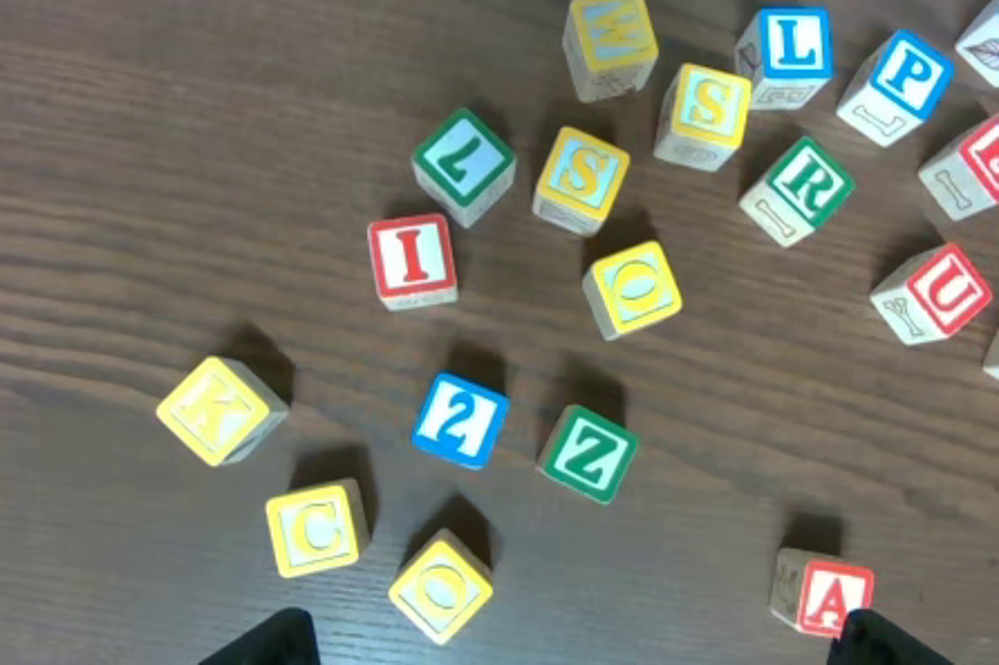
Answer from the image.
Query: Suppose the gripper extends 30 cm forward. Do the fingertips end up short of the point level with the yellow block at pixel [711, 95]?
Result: No.
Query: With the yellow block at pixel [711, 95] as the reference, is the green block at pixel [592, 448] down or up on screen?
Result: Down.
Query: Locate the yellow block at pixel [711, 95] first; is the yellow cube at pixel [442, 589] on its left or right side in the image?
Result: Left.
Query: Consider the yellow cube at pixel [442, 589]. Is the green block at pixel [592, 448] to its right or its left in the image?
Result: Right.
